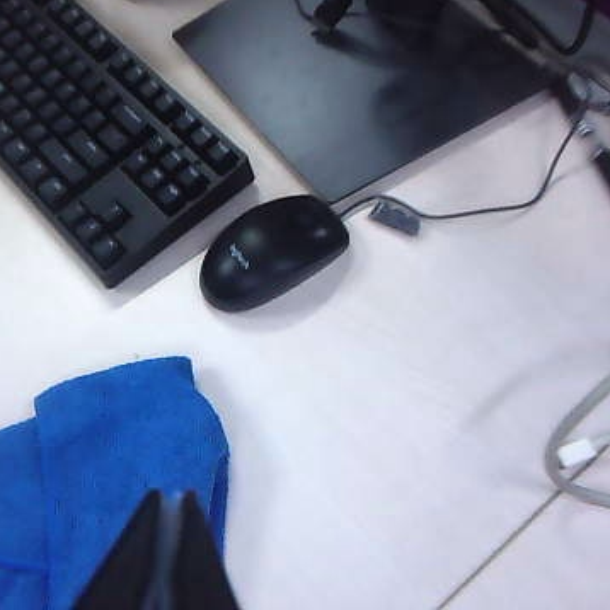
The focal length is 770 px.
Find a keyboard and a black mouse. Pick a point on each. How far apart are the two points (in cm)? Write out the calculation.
Keyboard: at (108, 150), depth ≈ 57.2 cm
Black mouse: at (290, 235), depth ≈ 52.9 cm
Gap across the image ≈ 14.6 cm
Depth gap = 57.2 - 52.9 = 4.3 cm
Total distance = sqrt(gap across the image^2 + depth gap^2) = sqrt(14.6^2 + 4.3^2) = 15.2 cm
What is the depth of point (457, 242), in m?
0.556
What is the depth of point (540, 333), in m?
0.516
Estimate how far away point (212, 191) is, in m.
0.553
